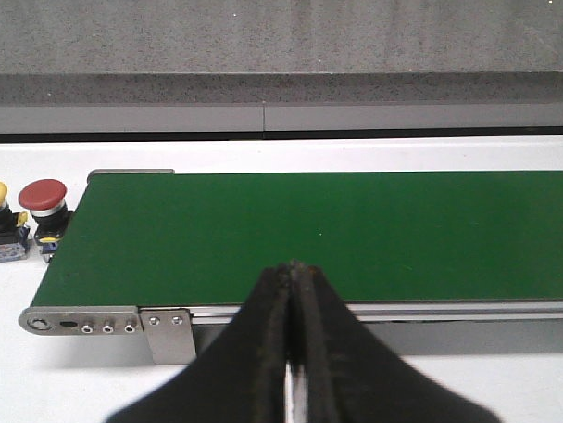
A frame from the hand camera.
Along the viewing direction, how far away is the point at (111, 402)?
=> 343 millimetres
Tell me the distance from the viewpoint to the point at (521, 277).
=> 341 millimetres
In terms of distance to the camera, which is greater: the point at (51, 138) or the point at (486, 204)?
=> the point at (51, 138)
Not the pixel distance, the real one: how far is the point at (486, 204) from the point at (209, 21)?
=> 451 millimetres
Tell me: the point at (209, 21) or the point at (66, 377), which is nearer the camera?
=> the point at (66, 377)
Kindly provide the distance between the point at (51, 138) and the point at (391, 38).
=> 465 millimetres
